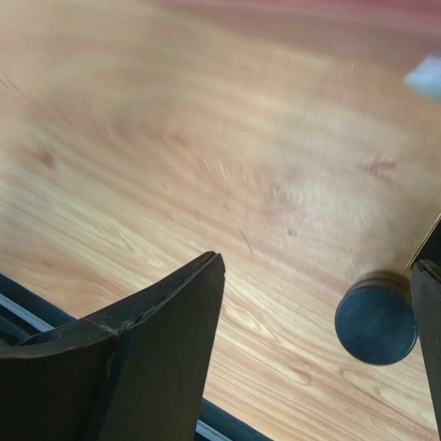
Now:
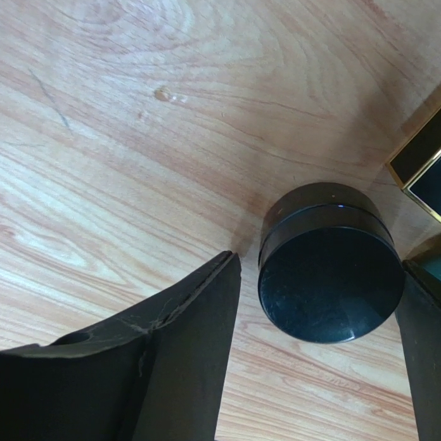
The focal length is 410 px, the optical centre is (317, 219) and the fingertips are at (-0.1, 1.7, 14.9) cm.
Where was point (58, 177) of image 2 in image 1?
[246, 277]
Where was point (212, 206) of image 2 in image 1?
[317, 289]
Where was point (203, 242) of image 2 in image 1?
[314, 312]
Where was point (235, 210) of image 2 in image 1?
[329, 292]
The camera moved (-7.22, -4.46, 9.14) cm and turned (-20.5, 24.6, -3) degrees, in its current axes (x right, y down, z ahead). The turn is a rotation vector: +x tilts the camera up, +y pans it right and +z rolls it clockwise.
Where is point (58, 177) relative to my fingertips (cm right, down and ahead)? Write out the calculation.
Match in image 1: (246, 277)
Lens distortion: small
Without the rotation = (246, 277) rotated by (20.5, -24.6, 3) degrees = (31, 113)
Shift in y = 113 - 177 = -64 px
Pixels from centre = 113 - 219 = -106 px
Depth = (focal length * move down - pixels from centre * move ahead) / shift = (410 * (-4.46) - (-106) * 9.14) / (-64) = (-1828.6 - (-968.84)) / (-64) = -859.76 / (-64) = 13.4 cm
Right of the camera = (x - centre x) * depth / focal length = (58 - 317) * 13.4 / 410 = -8.5 cm
Down from the camera = (y - centre y) * depth / focal length = (177 - 219) * 13.4 / 410 = -1.4 cm
From the fingertips = (right, down, depth) - fingertips = (-8.5, -1.4, 13.4) - (-0.1, 1.7, 14.9) = (-8.4, -3.1, -1.5) cm
If I closed now, would that point be between the fingertips? no
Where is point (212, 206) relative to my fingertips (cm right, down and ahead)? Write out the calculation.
Match in image 1: (317, 289)
Lens distortion: small
Without the rotation = (317, 289) rotated by (20.5, -24.6, 3) degrees = (127, 133)
Shift in x = 127 - 212 = -85 px
Pixels from centre = 127 - 317 = -190 px
Depth = (focal length * move right - pixels from centre * move ahead) / shift = (410 * (-7.22) - (-190) * 9.14) / (-85) = (-2960.2 - (-1736.6)) / (-85) = -1223.6 / (-85) = 14.4 cm
Right of the camera = (x - centre x) * depth / focal length = (212 - 317) * 14.4 / 410 = -3.7 cm
Down from the camera = (y - centre y) * depth / focal length = (206 - 219) * 14.4 / 410 = -0.5 cm
From the fingertips = (right, down, depth) - fingertips = (-3.7, -0.5, 14.4) - (-0.1, 1.7, 14.9) = (-3.6, -2.2, -0.5) cm
If I closed now, would that point be between the fingertips? no
